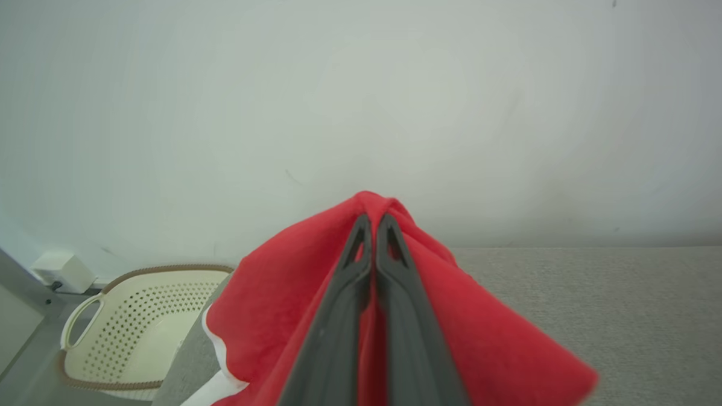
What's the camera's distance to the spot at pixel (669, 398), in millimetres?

Approx. 199 mm.

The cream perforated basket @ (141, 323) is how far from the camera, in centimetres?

Approx. 62.9 cm.

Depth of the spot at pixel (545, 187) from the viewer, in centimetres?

Approx. 40.5 cm.

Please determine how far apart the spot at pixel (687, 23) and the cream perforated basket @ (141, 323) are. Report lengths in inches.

Approx. 38.8 in.

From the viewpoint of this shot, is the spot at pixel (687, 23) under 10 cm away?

No.

